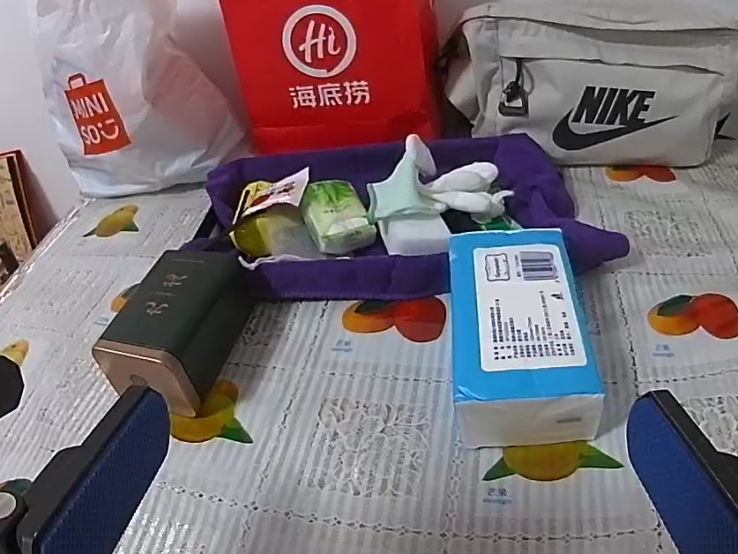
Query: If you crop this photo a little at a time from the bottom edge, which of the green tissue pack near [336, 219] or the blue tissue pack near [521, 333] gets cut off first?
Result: the blue tissue pack
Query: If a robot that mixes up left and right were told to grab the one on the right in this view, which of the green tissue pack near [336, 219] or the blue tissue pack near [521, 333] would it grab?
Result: the green tissue pack
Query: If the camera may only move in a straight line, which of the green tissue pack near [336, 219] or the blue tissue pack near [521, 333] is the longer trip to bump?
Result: the green tissue pack
